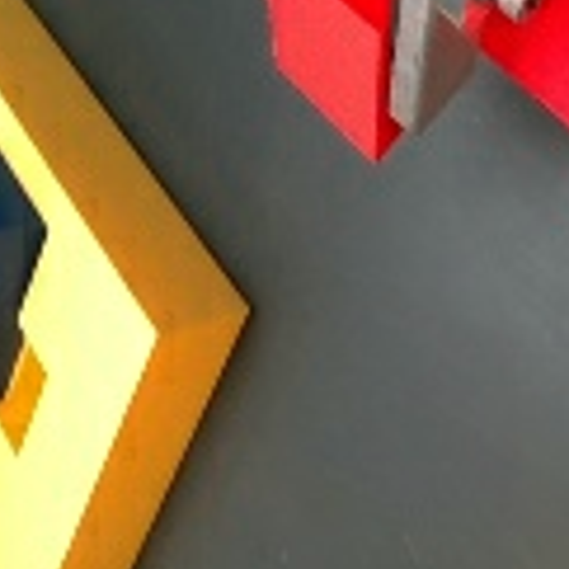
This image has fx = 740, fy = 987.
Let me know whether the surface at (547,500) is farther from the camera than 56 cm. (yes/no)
no
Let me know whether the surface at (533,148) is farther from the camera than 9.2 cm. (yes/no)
yes
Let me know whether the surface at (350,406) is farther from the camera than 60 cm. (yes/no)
no
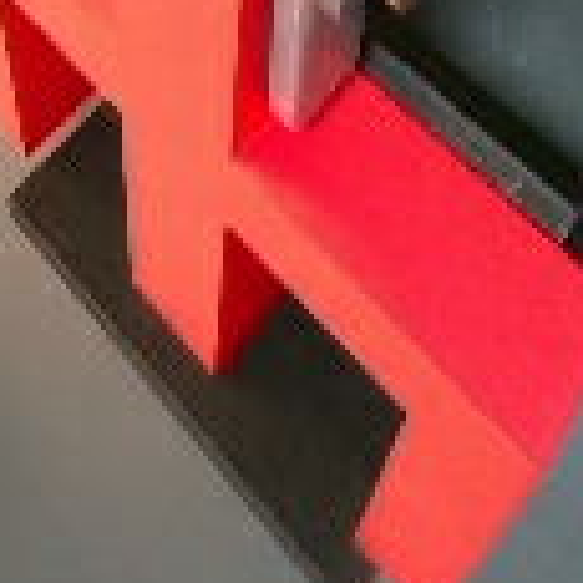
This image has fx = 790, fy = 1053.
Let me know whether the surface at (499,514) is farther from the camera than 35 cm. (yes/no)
no
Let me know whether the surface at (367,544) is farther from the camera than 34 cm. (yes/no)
no
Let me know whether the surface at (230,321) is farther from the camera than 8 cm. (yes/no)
yes
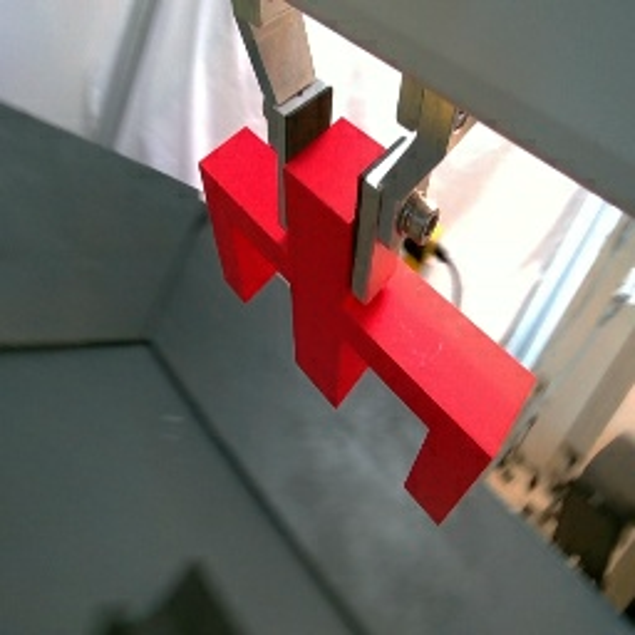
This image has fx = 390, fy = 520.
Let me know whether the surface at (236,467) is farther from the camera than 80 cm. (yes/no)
no
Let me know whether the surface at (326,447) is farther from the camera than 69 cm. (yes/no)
no
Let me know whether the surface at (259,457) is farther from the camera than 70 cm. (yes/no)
no
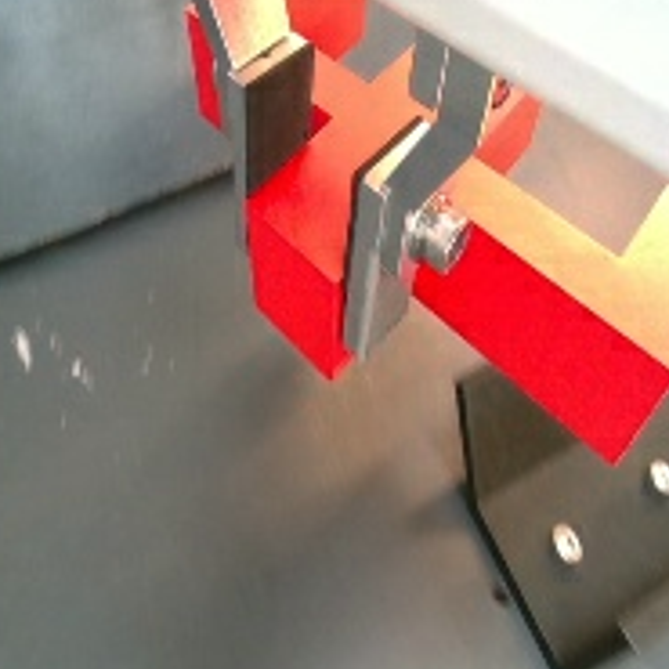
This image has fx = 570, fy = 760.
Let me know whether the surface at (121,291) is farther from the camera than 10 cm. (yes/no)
yes
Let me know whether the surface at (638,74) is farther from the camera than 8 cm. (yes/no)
no
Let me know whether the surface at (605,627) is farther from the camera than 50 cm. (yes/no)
no
